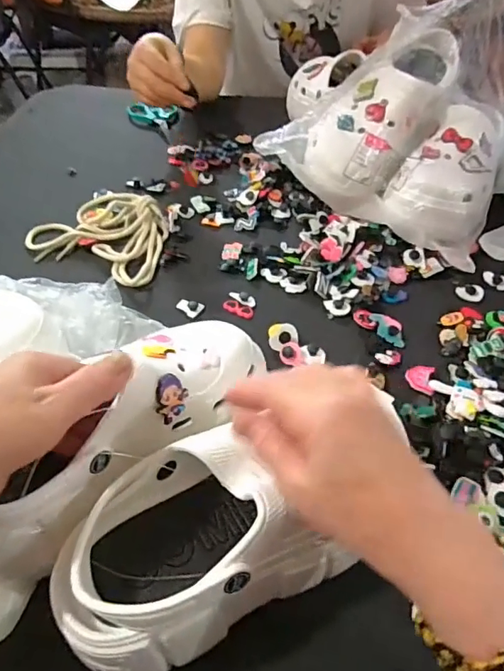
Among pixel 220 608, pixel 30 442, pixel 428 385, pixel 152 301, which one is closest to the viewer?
pixel 30 442

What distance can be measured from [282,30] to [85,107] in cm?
40.8

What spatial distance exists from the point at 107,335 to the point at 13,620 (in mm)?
227

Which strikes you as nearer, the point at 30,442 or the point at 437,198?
the point at 30,442

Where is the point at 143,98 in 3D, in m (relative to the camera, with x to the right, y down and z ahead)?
(-0.139, -0.302, 0.649)

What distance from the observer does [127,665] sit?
10.67 inches

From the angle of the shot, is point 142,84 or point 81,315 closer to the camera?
point 81,315

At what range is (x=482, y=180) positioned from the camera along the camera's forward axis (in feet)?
1.90

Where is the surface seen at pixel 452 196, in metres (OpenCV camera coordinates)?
(0.220, -0.153, 0.558)

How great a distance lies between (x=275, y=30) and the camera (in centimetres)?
97.8

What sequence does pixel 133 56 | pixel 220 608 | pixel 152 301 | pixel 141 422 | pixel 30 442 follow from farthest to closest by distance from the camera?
1. pixel 133 56
2. pixel 152 301
3. pixel 141 422
4. pixel 220 608
5. pixel 30 442

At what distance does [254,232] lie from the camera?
0.64 meters

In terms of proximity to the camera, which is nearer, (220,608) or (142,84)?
(220,608)

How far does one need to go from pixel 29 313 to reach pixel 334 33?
87.7 centimetres

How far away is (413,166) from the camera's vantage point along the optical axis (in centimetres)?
57.1

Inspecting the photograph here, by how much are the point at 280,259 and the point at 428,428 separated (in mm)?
254

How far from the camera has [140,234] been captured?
61.5 centimetres

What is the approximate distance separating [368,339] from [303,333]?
64mm

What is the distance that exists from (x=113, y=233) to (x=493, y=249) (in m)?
0.44

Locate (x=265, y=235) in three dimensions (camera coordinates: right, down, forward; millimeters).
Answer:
(16, -126, 635)

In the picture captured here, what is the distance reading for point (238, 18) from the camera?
948 mm

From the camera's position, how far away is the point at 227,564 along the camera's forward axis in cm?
27.2

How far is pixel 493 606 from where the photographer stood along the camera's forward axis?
221mm
